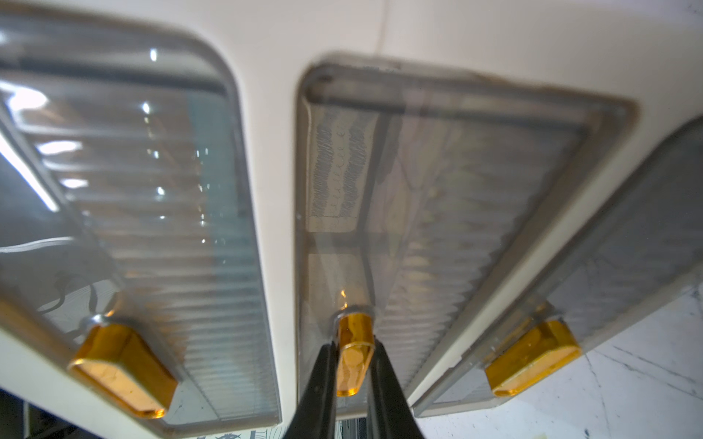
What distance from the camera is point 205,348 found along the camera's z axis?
0.315 feet

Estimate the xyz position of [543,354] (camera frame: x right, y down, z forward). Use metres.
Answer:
(0.079, 0.052, 0.104)

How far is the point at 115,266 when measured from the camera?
0.061m

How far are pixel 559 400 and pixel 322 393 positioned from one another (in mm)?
169

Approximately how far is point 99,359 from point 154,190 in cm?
6.0

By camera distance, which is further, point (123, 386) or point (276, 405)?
point (276, 405)

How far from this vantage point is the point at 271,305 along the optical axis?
0.255 ft

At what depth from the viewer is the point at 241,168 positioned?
51 mm

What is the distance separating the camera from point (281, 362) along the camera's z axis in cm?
10.2

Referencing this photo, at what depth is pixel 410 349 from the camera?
11.6 centimetres

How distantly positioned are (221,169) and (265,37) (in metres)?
0.025

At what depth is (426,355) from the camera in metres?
0.121

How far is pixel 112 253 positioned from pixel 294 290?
45 mm

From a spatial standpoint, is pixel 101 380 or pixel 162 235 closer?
pixel 162 235

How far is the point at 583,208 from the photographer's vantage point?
68 millimetres

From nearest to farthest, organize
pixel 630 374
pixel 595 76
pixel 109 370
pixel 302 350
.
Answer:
pixel 595 76 < pixel 109 370 < pixel 302 350 < pixel 630 374

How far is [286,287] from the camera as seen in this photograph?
7.3 centimetres

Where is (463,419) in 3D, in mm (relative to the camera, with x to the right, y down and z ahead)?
(107, 177, 240)

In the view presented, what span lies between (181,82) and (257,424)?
0.176 meters

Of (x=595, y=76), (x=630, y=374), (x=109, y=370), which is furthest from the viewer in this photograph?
(x=630, y=374)

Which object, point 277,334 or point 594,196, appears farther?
point 277,334

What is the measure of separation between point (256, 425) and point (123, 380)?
9.7 cm

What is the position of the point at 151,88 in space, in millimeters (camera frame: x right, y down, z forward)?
(-35, -21, 42)
